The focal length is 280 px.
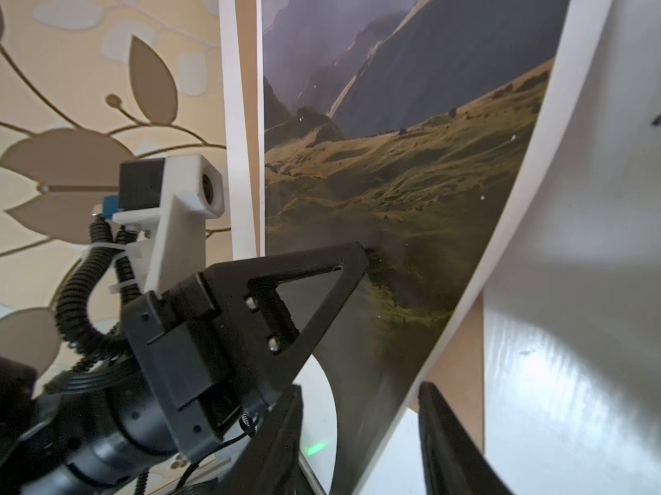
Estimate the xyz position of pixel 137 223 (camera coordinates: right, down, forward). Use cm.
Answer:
(-10.0, -1.2, 15.7)

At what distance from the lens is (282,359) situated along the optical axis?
129mm

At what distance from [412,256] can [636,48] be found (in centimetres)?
10.7

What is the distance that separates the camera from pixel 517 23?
0.306 ft

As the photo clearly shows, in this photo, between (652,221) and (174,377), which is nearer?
(652,221)

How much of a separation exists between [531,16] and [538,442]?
0.152 meters

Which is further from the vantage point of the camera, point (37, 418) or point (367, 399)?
point (367, 399)

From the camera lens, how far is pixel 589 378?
0.285 ft

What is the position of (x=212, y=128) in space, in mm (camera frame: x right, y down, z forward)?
(-204, -197, 509)

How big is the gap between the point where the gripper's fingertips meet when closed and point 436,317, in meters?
0.065

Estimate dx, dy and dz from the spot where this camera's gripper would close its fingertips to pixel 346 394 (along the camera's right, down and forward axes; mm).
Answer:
(5, 61, 128)

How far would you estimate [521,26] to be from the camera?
0.304 ft

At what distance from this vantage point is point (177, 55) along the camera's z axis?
1.511ft

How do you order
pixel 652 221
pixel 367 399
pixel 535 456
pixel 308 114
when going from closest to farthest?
pixel 652 221
pixel 535 456
pixel 367 399
pixel 308 114

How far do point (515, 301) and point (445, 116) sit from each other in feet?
0.269

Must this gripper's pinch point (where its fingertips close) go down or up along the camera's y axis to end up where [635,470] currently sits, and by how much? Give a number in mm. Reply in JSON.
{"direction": "down", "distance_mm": 19}

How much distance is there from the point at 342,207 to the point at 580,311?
0.143 metres

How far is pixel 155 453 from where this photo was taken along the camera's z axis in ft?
0.460

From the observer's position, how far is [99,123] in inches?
17.06

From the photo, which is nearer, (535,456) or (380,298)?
(535,456)

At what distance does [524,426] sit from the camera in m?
0.107

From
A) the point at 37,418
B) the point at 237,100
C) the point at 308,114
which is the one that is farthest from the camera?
the point at 237,100

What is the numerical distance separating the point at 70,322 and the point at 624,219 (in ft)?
0.691

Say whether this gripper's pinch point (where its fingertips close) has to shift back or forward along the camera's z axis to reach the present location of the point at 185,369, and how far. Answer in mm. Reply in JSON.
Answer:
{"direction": "forward", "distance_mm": 20}

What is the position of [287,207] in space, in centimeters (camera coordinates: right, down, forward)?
(-4.0, -3.7, 27.7)

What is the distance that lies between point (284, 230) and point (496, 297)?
0.213 metres

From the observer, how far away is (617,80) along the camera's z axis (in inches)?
2.88
